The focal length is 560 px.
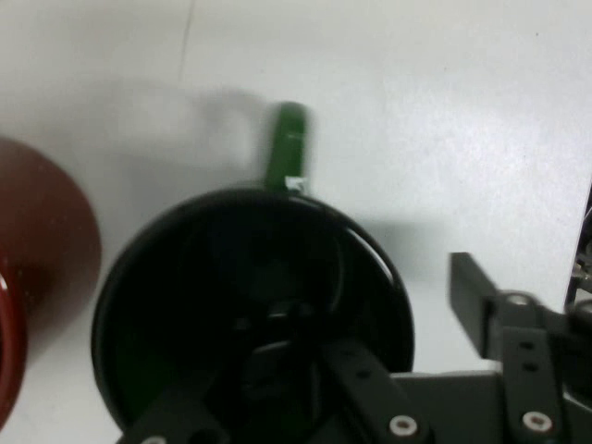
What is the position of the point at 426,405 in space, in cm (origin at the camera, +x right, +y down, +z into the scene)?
(2.5, 3.5, 10.8)

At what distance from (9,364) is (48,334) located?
30mm

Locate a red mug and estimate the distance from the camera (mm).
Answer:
[37,268], 163 mm

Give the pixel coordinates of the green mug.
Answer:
(251, 306)

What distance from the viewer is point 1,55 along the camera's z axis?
208mm

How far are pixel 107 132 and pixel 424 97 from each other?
122 mm

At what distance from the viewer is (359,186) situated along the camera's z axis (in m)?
0.224

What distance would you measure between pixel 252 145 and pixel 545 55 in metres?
0.117

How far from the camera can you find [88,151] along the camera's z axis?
0.217m

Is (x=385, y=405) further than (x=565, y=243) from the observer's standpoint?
No

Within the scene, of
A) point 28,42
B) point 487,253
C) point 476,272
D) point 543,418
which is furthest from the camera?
point 487,253

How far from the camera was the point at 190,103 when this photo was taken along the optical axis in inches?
8.44

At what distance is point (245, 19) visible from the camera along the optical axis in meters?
0.209

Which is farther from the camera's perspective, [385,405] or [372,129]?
[372,129]

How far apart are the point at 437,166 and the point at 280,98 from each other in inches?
2.67

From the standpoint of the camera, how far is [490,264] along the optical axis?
233mm

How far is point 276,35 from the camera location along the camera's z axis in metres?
0.210

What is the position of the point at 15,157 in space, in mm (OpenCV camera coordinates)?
(-99, -22, 199)

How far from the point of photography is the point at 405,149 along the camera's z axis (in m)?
0.221
